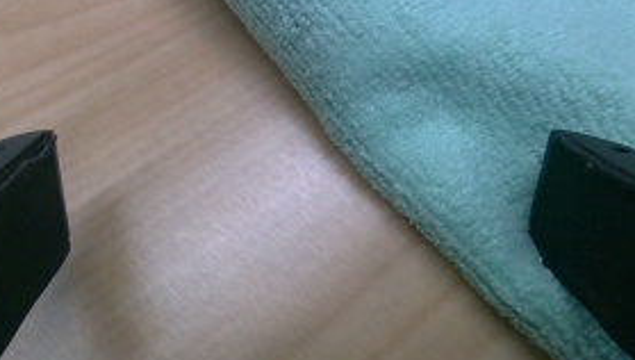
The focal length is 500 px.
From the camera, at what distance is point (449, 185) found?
0.094m

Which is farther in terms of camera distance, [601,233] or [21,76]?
[21,76]

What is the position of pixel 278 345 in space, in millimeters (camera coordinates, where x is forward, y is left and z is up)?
(96, 8, -32)

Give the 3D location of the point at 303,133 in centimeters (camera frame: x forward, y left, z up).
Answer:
(11.0, 0.3, 1.0)

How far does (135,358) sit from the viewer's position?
0.306ft

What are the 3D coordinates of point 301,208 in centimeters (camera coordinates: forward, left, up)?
(10.5, 0.4, -0.6)

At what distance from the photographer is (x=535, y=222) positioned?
0.092 metres

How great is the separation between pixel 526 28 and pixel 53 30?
10.9 cm

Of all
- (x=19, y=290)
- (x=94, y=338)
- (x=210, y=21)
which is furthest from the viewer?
(x=210, y=21)

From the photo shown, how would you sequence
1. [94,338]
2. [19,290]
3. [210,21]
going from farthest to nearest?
[210,21] > [94,338] > [19,290]

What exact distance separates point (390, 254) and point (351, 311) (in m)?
0.014

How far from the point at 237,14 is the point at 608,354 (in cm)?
9.9

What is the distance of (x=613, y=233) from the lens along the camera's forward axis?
7.7cm

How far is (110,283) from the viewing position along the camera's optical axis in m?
0.097

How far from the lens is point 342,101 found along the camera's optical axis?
0.098 m

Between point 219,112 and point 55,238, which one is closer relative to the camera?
point 55,238

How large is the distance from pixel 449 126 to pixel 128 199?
0.068 m

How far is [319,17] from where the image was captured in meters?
0.098

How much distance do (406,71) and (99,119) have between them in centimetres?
6.9

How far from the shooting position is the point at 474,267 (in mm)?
93

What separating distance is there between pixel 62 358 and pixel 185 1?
0.086m

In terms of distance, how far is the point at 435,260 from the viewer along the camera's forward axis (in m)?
0.100

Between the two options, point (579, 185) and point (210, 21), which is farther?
point (210, 21)
